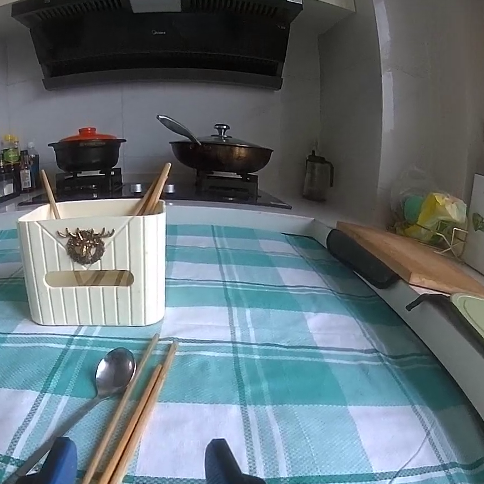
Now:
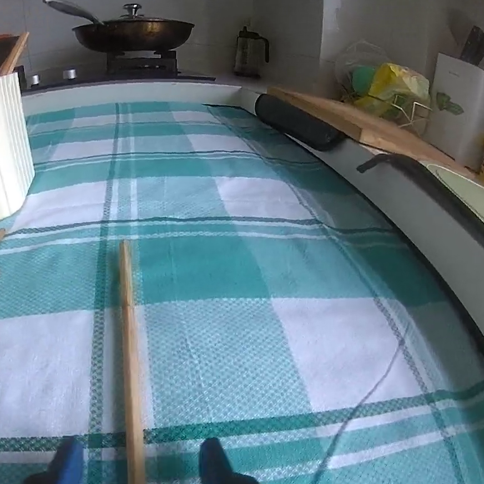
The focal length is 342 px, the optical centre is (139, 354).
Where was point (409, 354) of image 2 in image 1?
[433, 441]
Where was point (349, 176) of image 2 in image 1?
[399, 310]
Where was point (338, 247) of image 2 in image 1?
[389, 370]
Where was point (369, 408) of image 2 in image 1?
[406, 471]
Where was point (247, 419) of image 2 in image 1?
[338, 474]
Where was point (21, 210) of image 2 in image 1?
[163, 319]
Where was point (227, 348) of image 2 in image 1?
[324, 435]
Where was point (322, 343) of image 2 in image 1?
[378, 434]
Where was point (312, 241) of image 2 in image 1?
[372, 366]
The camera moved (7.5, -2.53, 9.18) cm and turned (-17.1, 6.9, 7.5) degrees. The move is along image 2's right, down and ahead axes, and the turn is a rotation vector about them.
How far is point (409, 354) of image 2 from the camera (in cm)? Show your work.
In image 1: (433, 441)
Lens distortion: too large to triangulate
Depth by eye ~ 15.6 cm
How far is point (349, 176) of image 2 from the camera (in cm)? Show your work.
In image 1: (399, 310)
Lens distortion: too large to triangulate
Depth by eye ~ 28.0 cm
